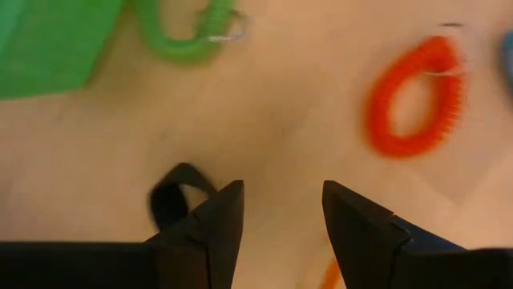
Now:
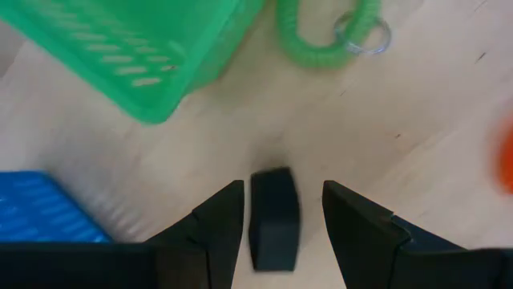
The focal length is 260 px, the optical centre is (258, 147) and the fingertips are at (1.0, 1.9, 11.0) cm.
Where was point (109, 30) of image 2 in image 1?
out of view
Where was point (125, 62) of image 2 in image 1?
out of view
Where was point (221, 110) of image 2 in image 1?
[101, 113]
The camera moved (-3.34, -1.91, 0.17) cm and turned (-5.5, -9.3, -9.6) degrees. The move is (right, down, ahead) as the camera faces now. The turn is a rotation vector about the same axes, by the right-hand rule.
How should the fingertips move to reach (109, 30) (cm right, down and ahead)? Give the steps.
Same point in image 1: out of view, so can't triangulate
Depth ≈ 11.2 cm
Right of the camera = (x − centre x) × depth ÷ focal length = (109 − 258) × 11.2 ÷ 260 = -6.4 cm
Down from the camera = (y − centre y) × depth ÷ focal length = (30 − 147) × 11.2 ÷ 260 = -5.0 cm
From the fingertips = (right, down, depth) − fingertips = (-6.4, -5.0, 11.2) − (1.0, 1.9, 11.0) = (-7.4, -6.9, 0.2) cm
Between the fingers? no
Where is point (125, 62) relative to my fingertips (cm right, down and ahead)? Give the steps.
Same point in image 1: out of view, so can't triangulate
Depth ≈ 9.9 cm
Right of the camera = (x − centre x) × depth ÷ focal length = (125 − 258) × 9.9 ÷ 260 = -5.1 cm
Down from the camera = (y − centre y) × depth ÷ focal length = (62 − 147) × 9.9 ÷ 260 = -3.2 cm
From the fingertips = (right, down, depth) − fingertips = (-5.1, -3.2, 9.9) − (1.0, 1.9, 11.0) = (-6.1, -5.1, -1.1) cm
Between the fingers? no
